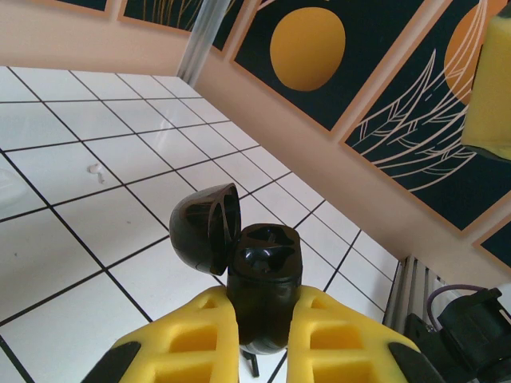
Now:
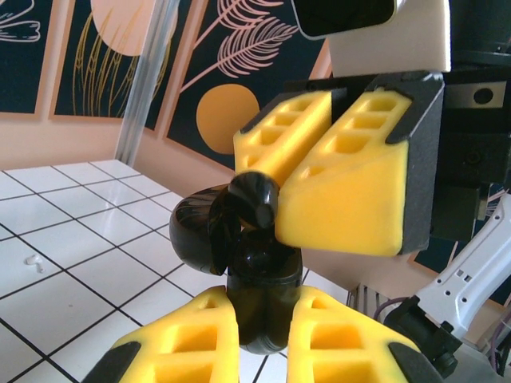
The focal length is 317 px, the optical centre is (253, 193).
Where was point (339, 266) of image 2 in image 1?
[393, 233]
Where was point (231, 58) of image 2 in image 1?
out of view
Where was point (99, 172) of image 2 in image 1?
[161, 88]
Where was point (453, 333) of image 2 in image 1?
out of view
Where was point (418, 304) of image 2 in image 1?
[498, 298]
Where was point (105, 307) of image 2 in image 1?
[161, 231]
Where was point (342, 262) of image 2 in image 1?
[397, 228]
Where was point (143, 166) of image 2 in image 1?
[205, 88]
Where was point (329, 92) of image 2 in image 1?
out of view
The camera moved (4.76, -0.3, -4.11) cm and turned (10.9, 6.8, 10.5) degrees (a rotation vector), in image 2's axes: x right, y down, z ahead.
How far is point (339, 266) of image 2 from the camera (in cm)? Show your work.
Same point in image 1: (393, 233)
Lens distortion: small
With the camera's turn undone = (393, 233) rotated by (-10.9, -6.8, -10.5) degrees = (364, 270)
Disparity in x = 364 - 339 = 25 px
Pixels from centre = 364 - 253 = 111 px
Depth = (focal length × move right - pixels from centre × move ahead) / disparity = (317 × 4.76 - 111 × (-4.11)) / 25 = (1508.92 - (-456.21)) / 25 = 1965.13 / 25 = 78.6 cm
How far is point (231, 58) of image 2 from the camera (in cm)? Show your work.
Same point in image 1: out of view, so can't triangulate
Depth by eye ≈ 77.4 cm
